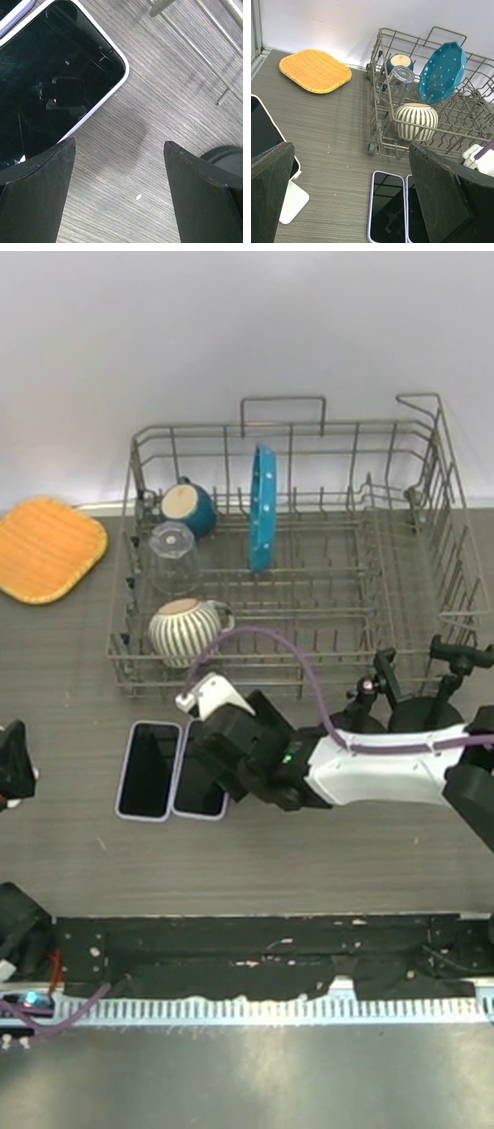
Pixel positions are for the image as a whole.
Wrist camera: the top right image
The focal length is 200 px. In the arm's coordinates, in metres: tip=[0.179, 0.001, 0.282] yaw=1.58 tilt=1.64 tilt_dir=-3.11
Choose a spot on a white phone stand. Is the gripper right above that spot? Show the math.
White phone stand: pixel (294, 201)
Spot straight below the gripper: (313, 239)
Error right in the picture ~ -0.043 m
Error up in the picture ~ 0.057 m
Picture right, in the arm's axes = (cos(yaw), sin(yaw)) = (cos(1.58), sin(1.58)) = (-0.009, 1.000)
Picture up, in the arm's axes = (-sin(yaw), cos(yaw)) = (-1.000, -0.009)
Move = error right * picture right + error up * picture up = -0.043 * (-0.009, 1.000) + 0.057 * (-1.000, -0.009) = (-0.057, -0.044) m
Goal = tip + move = (0.179, 0.001) + (-0.057, -0.044) = (0.122, -0.043) m
Length of the move = sqrt((-0.057)**2 + (-0.044)**2) = 0.072 m
Lined up (within 0.02 m)? 0.072 >= 0.02, so no
